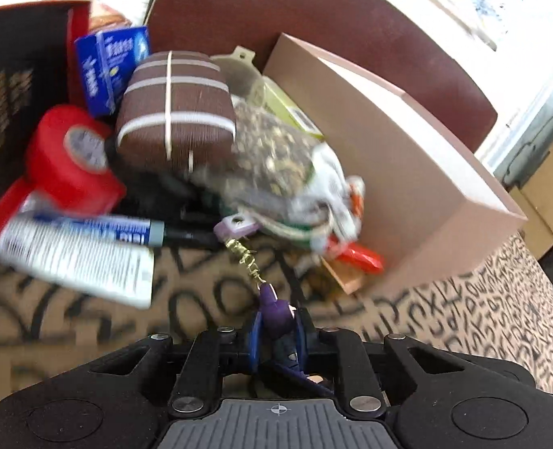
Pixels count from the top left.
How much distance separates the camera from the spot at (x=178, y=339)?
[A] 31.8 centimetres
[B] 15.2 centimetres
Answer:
[B] 15.2 centimetres
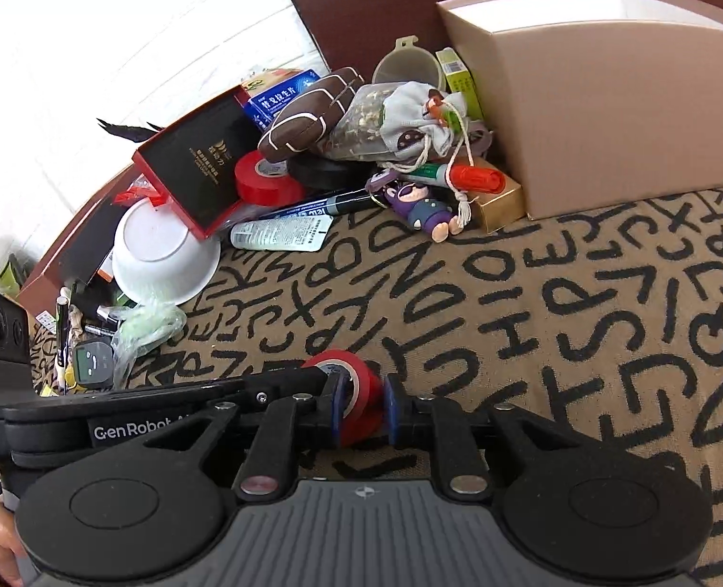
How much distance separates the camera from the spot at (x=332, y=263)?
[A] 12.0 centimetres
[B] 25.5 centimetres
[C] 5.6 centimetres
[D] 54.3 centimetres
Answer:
[B] 25.5 centimetres
